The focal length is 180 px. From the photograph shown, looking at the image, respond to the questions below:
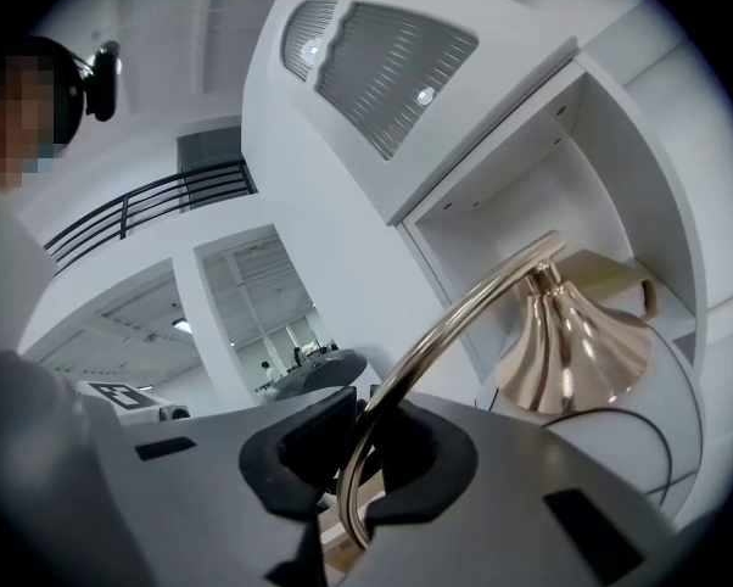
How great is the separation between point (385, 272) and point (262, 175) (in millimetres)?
1697

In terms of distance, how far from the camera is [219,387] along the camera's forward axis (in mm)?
987

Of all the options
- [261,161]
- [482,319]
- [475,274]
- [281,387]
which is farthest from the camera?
[261,161]

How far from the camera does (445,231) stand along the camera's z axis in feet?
0.875

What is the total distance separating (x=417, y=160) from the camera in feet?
0.585

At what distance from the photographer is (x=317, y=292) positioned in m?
1.443

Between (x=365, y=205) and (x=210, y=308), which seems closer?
(x=365, y=205)

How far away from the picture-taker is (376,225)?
68.5 cm

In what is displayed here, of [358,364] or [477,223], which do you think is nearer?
[477,223]

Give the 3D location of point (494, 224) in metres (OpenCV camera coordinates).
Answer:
(0.273, -0.147, 0.334)

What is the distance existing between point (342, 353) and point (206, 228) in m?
1.695

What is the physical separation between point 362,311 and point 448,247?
783mm

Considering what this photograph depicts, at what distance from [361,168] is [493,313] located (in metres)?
0.304

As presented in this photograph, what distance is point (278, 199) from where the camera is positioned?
1375mm

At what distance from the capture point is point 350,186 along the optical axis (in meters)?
0.709

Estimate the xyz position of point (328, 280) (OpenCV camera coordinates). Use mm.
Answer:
(-253, -85, 1195)

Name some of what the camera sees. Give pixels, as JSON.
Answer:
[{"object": "gold-coloured metal lamp", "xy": [571, 352]}]

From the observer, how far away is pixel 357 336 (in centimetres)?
115.5
